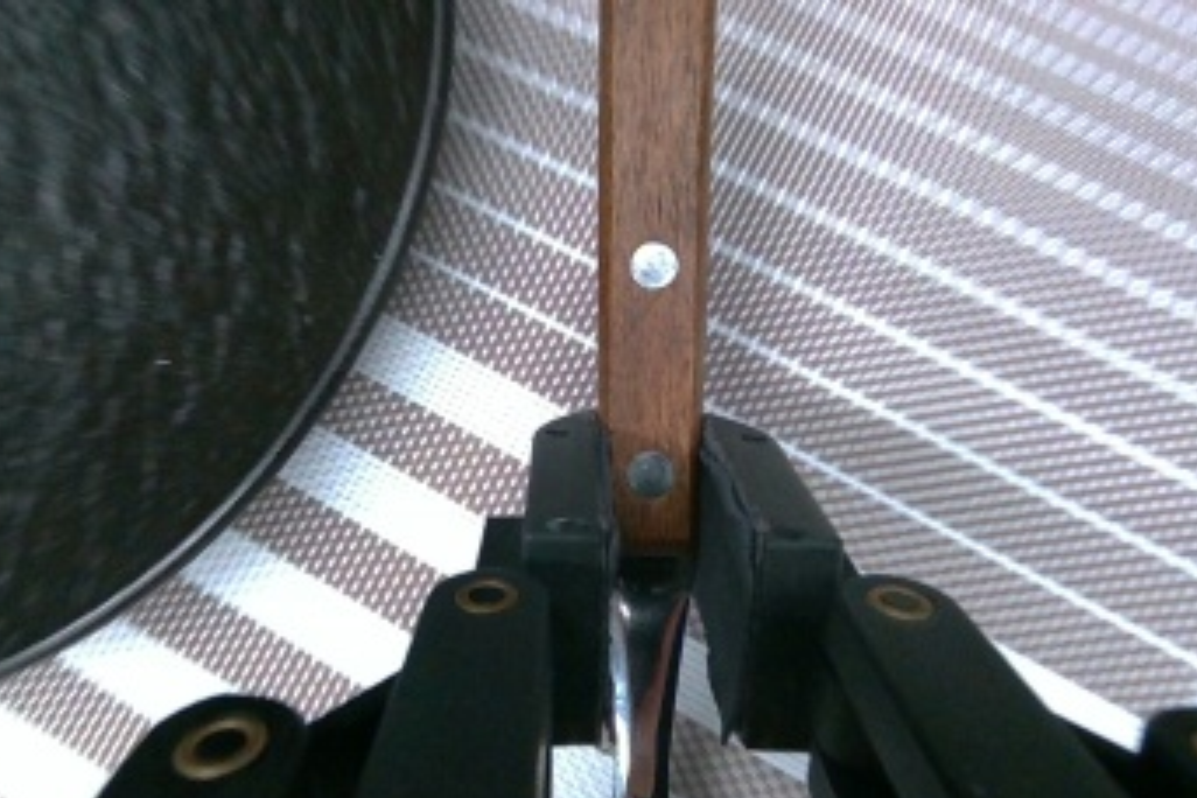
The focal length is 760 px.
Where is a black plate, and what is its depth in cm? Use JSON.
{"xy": [96, 316], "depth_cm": 12.9}
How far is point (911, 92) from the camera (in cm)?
13.7
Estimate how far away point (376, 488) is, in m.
0.134
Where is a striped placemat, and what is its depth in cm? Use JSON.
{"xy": [967, 316], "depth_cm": 13.0}
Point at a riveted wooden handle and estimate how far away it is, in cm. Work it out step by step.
Location: (656, 211)
Edge pixels: (600, 273), (705, 273)
Span in the image = 705 - 600 = 105 px
Actual span: about 1.2 cm
Distance = focal length * actual span / span in the image = 760 * 1.2 / 105 = 8.7 cm
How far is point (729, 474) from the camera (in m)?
0.084
